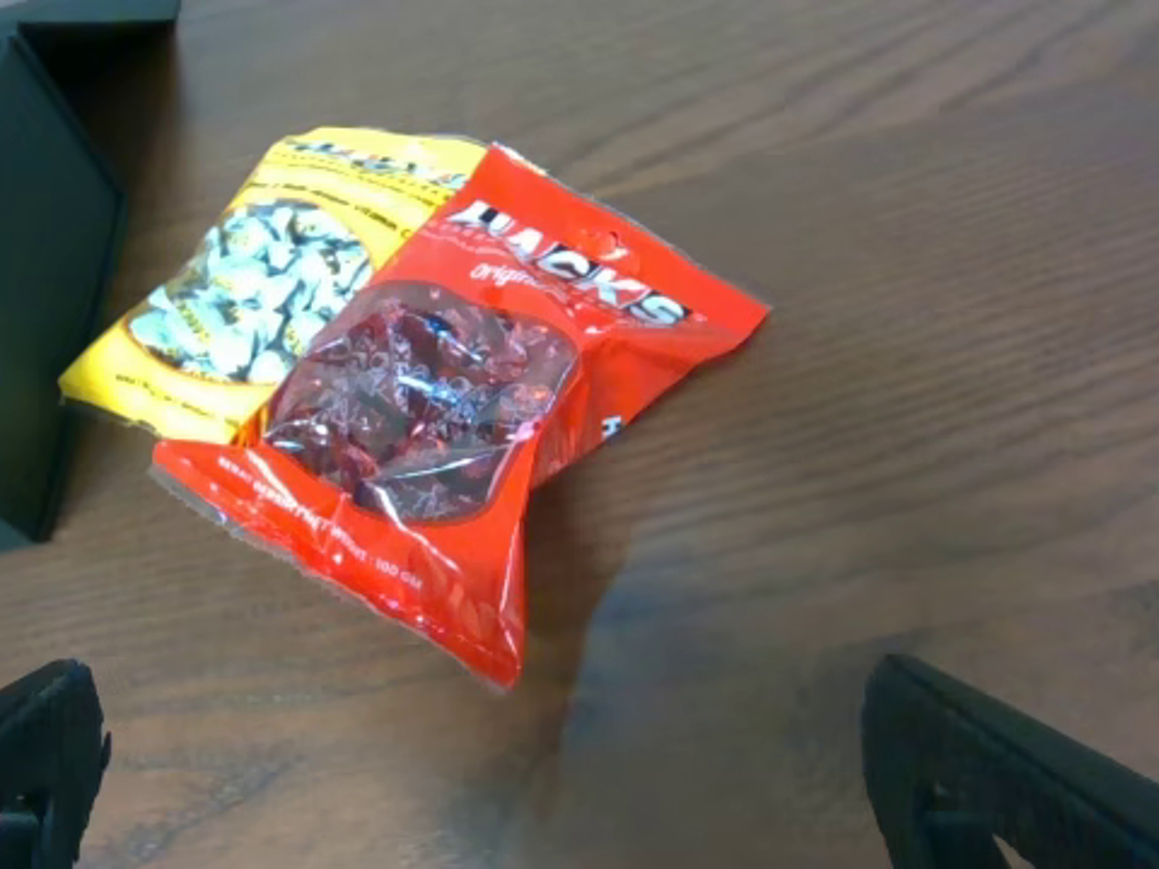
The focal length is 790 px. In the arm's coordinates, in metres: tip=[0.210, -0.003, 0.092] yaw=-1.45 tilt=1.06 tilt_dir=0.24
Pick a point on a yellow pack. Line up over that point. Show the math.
Yellow pack: at (189, 363)
Spot straight below the gripper: (559, 844)
Error right in the image ≈ -0.110 m
Error up in the image ≈ 0.139 m
Image right, in the arm's axes = (cos(yaw), sin(yaw)) = (cos(-1.45), sin(-1.45)) = (0.121, -0.993)
Image up, in the arm's axes = (-sin(yaw), cos(yaw)) = (0.993, 0.121)
Move = error right * image right + error up * image up = -0.110 * (0.121, -0.993) + 0.139 * (0.993, 0.121) = (0.125, 0.126) m
Target = tip + move = (0.210, -0.003) + (0.125, 0.126) = (0.335, 0.123) m
Distance to move = sqrt(0.125^2 + 0.126^2) = 0.177 m
Lined up to begin with (within 0.02 m)? 0.177 >= 0.02, so no
